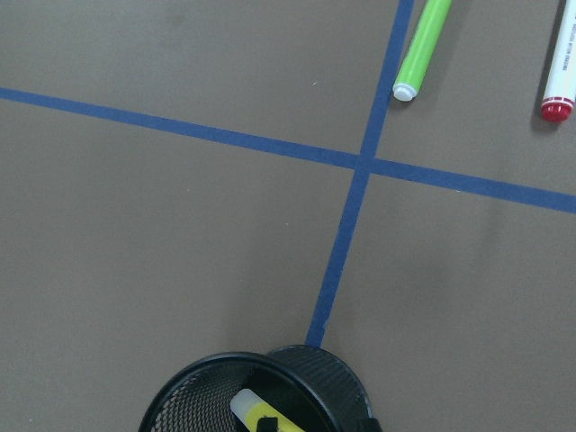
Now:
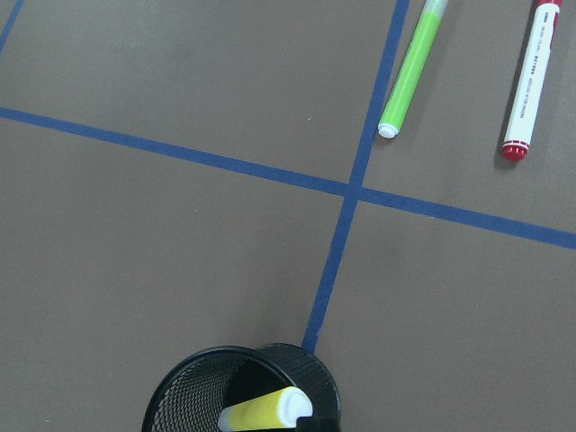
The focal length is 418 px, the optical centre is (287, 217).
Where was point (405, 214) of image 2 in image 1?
[425, 188]
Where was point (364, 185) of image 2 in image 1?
[377, 156]
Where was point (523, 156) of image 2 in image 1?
[566, 115]
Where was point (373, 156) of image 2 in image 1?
[388, 122]
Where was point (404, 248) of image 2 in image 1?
[424, 227]
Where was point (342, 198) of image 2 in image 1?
[352, 171]
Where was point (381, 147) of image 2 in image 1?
[396, 112]
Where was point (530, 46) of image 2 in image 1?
out of view
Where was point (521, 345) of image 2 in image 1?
[567, 339]
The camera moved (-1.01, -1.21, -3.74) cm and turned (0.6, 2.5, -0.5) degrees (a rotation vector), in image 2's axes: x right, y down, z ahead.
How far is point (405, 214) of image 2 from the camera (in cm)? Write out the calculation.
Same point in image 1: (425, 188)
Lens distortion: small
Corrected for the turn = (425, 188) rotated by (-0.6, -2.5, 0.5) degrees = (405, 194)
Parallax in y = 194 - 214 = -20 px
Pixels from centre = 194 - 217 = -23 px
Depth = (focal length * move down - pixels from centre * move ahead) / parallax = (418 * (-1.21) - (-23) * (-3.74)) / (-20) = (-505.78 - 86.02) / (-20) = -591.8 / (-20) = 29.6 cm
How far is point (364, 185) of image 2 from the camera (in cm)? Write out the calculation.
Same point in image 1: (377, 156)
Lens distortion: small
Corrected for the turn = (377, 156) rotated by (-0.6, -2.5, 0.5) degrees = (358, 162)
Parallax in y = 162 - 185 = -23 px
Pixels from centre = 162 - 217 = -55 px
Depth = (focal length * move down - pixels from centre * move ahead) / parallax = (418 * (-1.21) - (-55) * (-3.74)) / (-23) = (-505.78 - 205.7) / (-23) = -711.48 / (-23) = 30.9 cm
